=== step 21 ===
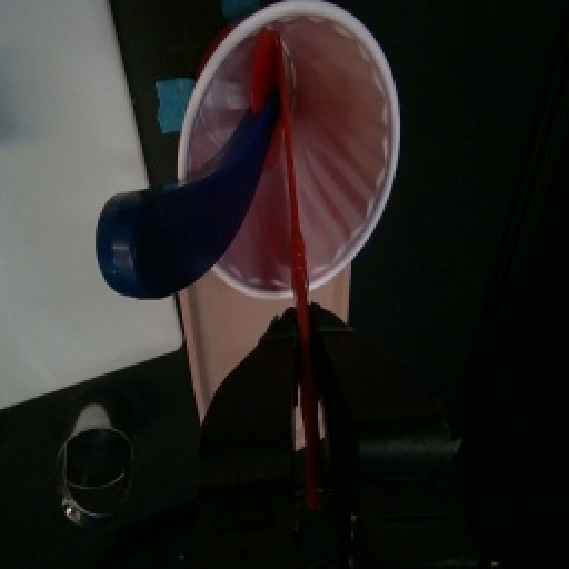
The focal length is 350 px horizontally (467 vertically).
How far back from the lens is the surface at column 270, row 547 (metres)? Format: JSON {"result_m": 0.066}
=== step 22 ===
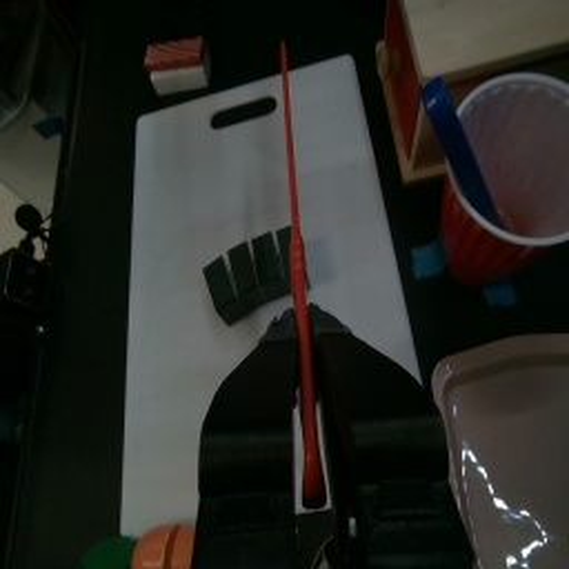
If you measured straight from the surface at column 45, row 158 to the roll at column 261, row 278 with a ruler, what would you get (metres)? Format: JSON {"result_m": 0.384}
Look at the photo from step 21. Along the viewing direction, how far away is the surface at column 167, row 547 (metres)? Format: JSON {"result_m": 0.408}
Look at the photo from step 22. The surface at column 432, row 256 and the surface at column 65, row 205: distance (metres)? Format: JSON {"result_m": 0.440}
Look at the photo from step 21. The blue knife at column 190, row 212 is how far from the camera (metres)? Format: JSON {"result_m": 0.118}
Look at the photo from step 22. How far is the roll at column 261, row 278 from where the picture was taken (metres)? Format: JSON {"result_m": 0.318}
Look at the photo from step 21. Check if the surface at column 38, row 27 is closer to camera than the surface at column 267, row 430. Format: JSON {"result": false}
